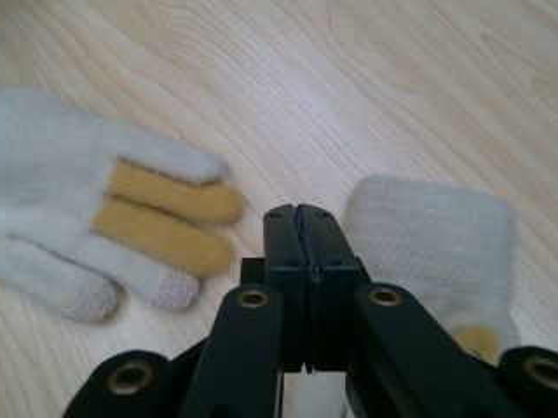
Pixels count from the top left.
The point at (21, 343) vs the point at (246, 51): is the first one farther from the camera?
no

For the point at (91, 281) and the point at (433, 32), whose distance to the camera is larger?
point at (433, 32)

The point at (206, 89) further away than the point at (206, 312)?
yes

